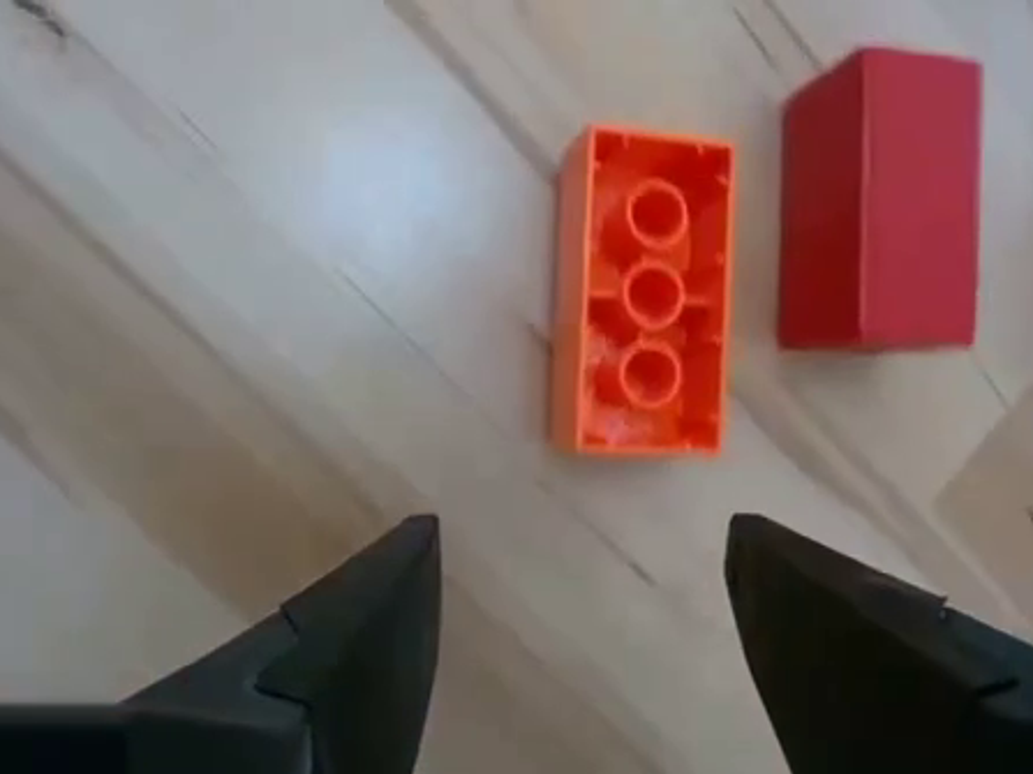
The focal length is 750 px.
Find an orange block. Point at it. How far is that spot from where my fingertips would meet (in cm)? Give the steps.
Where the fingertips would meet: pixel (602, 548), depth: about 10.9 cm
Orange block: pixel (643, 181), depth: about 15.4 cm
Forward = object depth - fingertip depth = 15.4 - 10.9 = 4.5 cm
Right of the fingertips: about 1.3 cm
Down from the fingertips: about -6.7 cm
Total distance = sqrt(forward^2 + right^2 + down^2) = sqrt(4.5^2 + 1.3^2 + (-6.7)^2) = 8.2 cm
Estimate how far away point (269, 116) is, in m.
0.155
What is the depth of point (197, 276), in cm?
15.3
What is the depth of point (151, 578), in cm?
15.2
